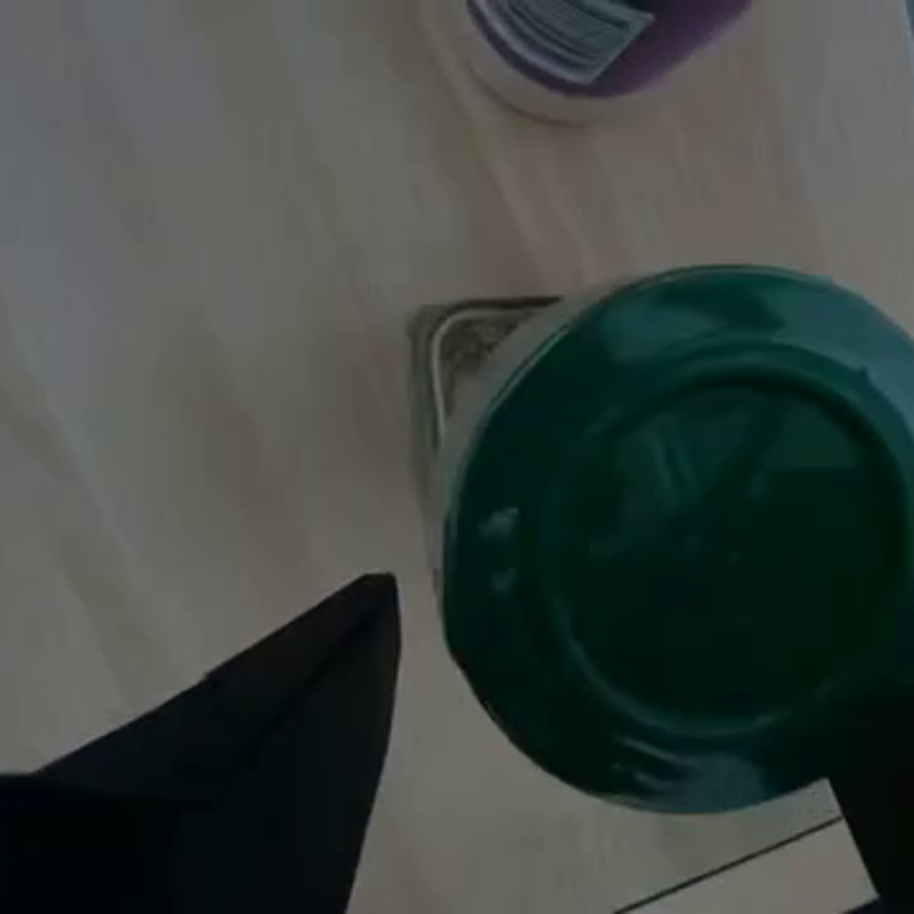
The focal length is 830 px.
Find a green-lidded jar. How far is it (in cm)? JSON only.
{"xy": [699, 536], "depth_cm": 6.7}
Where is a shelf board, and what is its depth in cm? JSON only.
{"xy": [54, 305], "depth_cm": 14.9}
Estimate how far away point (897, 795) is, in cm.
7.9
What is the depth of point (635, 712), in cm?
6.9
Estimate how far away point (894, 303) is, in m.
0.17
